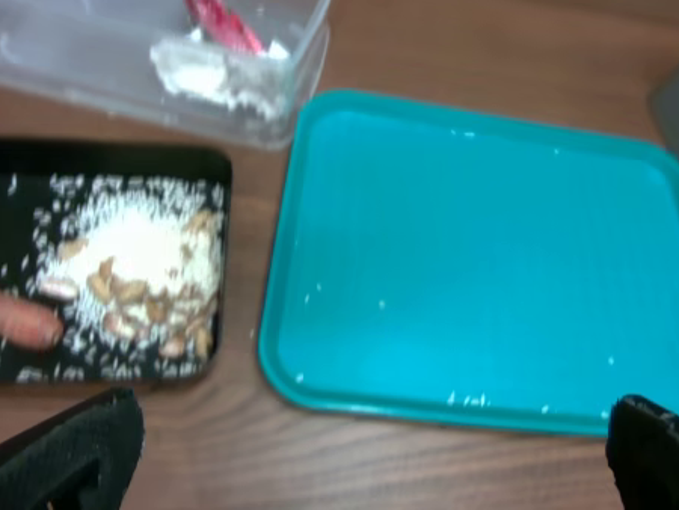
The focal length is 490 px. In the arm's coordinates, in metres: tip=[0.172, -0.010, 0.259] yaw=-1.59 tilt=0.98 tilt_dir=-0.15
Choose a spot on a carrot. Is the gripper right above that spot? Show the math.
Carrot: at (18, 320)
Spot straight below the gripper: (296, 483)
Gap right in the image: about -0.188 m
Gap up in the image: about 0.089 m
Image right, in the arm's axes = (cos(yaw), sin(yaw)) = (cos(-1.59), sin(-1.59)) = (-0.019, -1.000)
Image up, in the arm's axes = (-sin(yaw), cos(yaw)) = (1.000, -0.019)
Move = gap right * image right + gap up * image up = -0.188 * (-0.019, -1.000) + 0.089 * (1.000, -0.019) = (0.093, 0.186) m
New position = tip + move = (0.172, -0.010) + (0.093, 0.186) = (0.265, 0.176) m
Length of the move = sqrt(0.093^2 + 0.186^2) = 0.208 m
Lined up (within 0.02 m)? 0.208 >= 0.02, so no
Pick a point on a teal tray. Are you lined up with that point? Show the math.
Teal tray: at (498, 293)
Spot straight below the gripper: (296, 483)
Gap right in the image: about 0.158 m
Gap up in the image: about 0.149 m
Image right, in the arm's axes = (cos(yaw), sin(yaw)) = (cos(-1.59), sin(-1.59)) = (-0.019, -1.000)
Image up, in the arm's axes = (-sin(yaw), cos(yaw)) = (1.000, -0.019)
Move = gap right * image right + gap up * image up = 0.158 * (-0.019, -1.000) + 0.149 * (1.000, -0.019) = (0.146, -0.161) m
New position = tip + move = (0.172, -0.010) + (0.146, -0.161) = (0.318, -0.171) m
Length of the move = sqrt(0.146^2 + (-0.161)^2) = 0.217 m
Lined up (within 0.02 m)? 0.217 >= 0.02, so no
